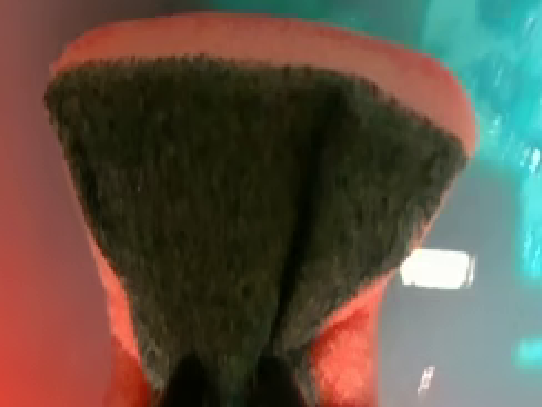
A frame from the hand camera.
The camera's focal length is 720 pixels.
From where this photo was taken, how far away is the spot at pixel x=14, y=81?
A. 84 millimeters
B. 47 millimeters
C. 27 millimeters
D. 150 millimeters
D
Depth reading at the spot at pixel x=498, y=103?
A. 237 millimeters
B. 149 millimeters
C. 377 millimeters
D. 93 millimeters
B
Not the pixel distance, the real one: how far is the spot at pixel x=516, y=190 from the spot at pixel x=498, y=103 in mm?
21 millimeters
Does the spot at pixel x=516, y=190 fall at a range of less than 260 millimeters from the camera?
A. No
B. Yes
B
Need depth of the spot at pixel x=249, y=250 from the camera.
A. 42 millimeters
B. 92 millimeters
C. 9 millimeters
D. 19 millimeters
B
